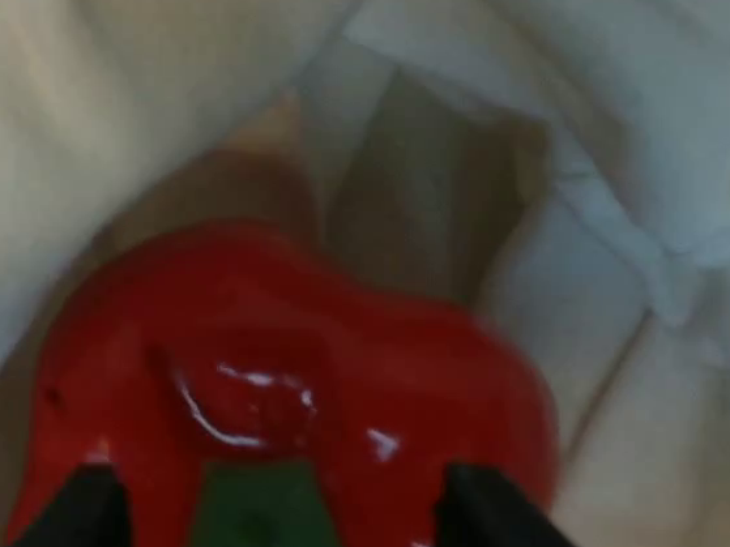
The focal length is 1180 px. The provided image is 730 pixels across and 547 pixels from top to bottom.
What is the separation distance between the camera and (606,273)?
220 mm

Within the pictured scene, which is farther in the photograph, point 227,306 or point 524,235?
point 524,235

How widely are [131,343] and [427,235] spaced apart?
84 mm

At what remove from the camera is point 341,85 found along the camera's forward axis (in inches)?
8.18

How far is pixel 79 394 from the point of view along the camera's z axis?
0.505 feet

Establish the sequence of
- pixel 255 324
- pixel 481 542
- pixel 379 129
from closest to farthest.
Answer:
pixel 481 542 → pixel 255 324 → pixel 379 129

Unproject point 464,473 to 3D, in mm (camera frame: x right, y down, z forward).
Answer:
(9, 19, 114)

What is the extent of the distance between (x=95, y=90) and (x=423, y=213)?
0.248ft

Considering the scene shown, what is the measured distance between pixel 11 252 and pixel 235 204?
0.179ft

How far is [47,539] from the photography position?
9.4cm

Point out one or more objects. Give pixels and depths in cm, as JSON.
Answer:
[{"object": "pepper", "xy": [272, 360], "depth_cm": 15.2}]

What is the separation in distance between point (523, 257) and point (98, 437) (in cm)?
9.6

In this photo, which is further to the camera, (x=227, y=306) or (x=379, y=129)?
(x=379, y=129)

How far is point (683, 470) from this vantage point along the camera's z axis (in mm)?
227

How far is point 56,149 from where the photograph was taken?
0.546ft

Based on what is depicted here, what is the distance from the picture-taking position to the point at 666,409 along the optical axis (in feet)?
0.739

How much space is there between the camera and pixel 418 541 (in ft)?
0.498

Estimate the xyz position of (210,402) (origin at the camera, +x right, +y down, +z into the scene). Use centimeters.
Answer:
(-2.0, 1.7, 15.1)
